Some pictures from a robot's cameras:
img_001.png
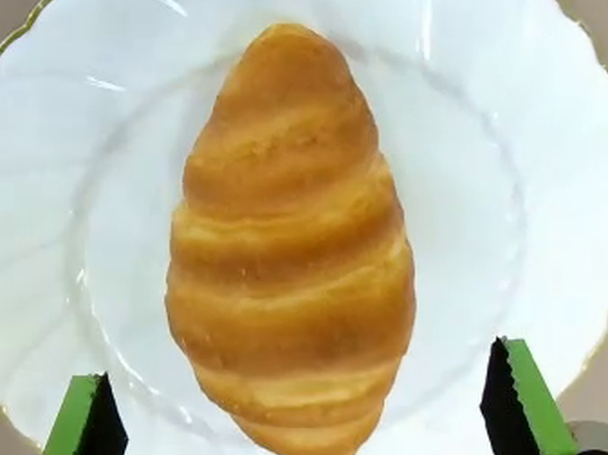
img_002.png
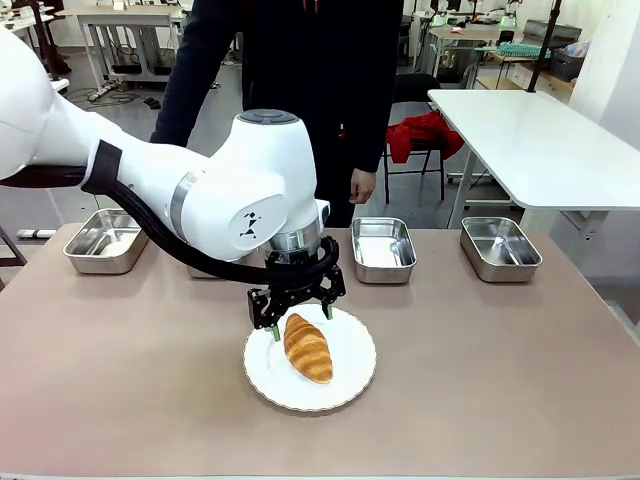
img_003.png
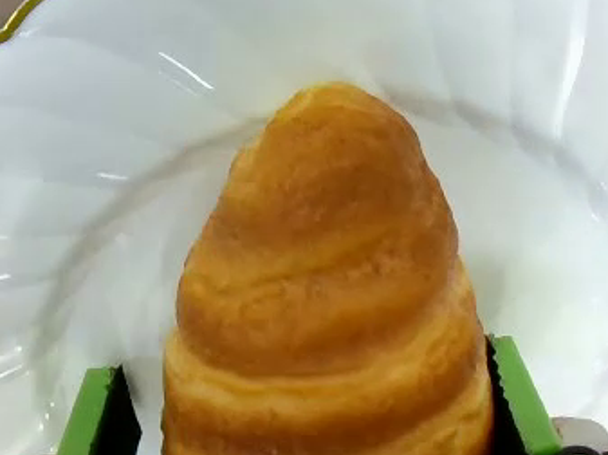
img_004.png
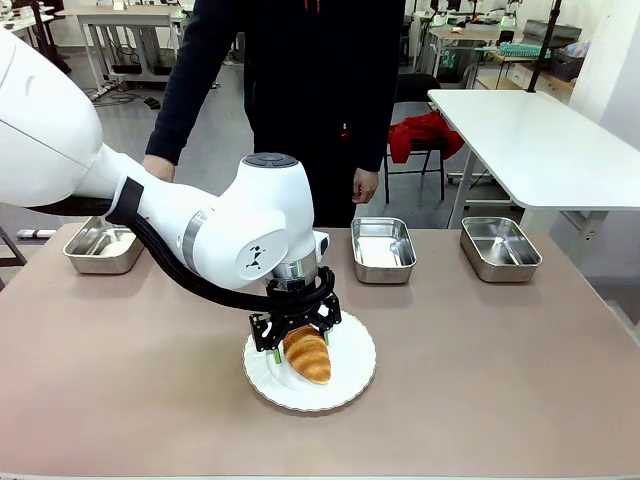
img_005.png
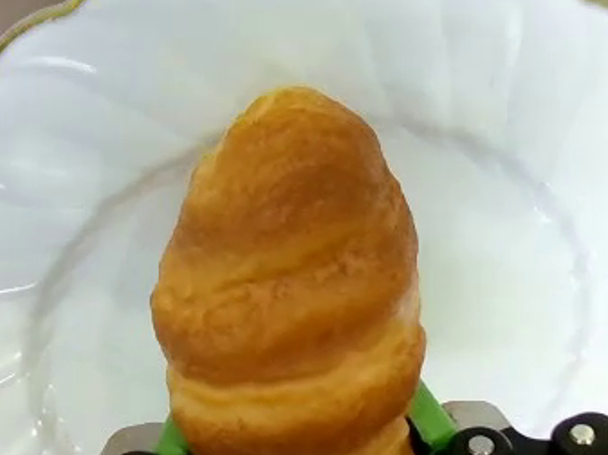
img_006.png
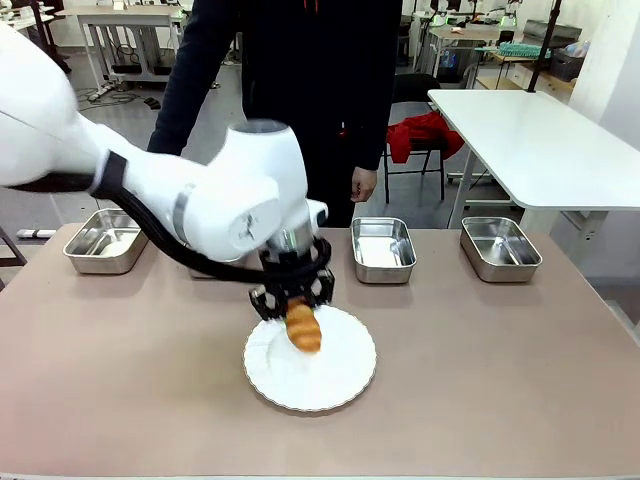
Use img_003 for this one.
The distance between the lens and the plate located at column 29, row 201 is 113 mm.
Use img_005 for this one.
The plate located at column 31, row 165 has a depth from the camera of 114 mm.
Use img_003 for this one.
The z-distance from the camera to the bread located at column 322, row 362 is 106 mm.
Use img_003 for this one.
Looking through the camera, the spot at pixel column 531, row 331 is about 151 mm away.
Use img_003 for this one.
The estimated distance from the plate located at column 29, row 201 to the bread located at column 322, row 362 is 60 mm.
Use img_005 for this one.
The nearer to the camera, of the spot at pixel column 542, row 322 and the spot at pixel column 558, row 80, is the spot at pixel column 558, row 80.
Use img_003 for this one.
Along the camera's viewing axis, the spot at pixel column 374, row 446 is 109 mm out.
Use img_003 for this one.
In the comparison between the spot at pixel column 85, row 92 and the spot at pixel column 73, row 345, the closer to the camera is the spot at pixel column 85, row 92.
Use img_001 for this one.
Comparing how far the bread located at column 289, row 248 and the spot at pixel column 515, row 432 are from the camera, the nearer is the spot at pixel column 515, row 432.
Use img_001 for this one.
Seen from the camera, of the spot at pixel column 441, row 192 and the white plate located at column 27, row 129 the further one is the spot at pixel column 441, row 192.
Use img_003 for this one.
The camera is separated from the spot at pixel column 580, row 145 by 124 mm.
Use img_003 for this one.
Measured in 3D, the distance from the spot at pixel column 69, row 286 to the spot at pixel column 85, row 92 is 42 mm.
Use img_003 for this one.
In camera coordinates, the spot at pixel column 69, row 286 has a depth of 124 mm.
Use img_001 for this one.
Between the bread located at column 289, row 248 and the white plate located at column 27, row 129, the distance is 77 mm.
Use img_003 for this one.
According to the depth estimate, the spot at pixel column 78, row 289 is 126 mm from the camera.
